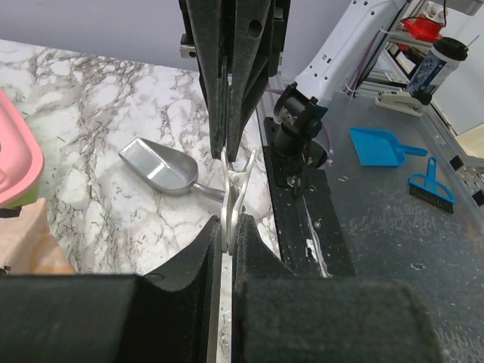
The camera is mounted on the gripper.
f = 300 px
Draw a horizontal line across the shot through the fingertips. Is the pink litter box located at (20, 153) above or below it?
The pink litter box located at (20, 153) appears above the fingertips in the shot.

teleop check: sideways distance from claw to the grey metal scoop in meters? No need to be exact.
I'd say 0.14 m left.

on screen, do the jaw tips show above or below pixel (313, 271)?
In the image, the jaw tips are above pixel (313, 271).

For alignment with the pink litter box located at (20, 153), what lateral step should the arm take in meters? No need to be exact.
0.28 m left, roughly.

